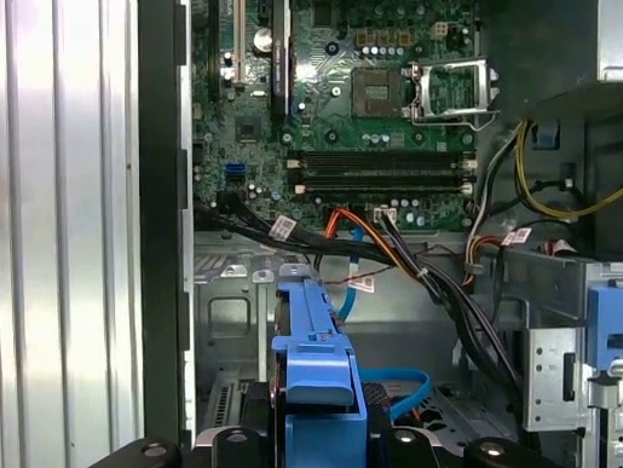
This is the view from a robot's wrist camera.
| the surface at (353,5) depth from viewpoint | 16 in |
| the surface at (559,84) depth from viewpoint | 13 in |
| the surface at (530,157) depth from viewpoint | 17 in |
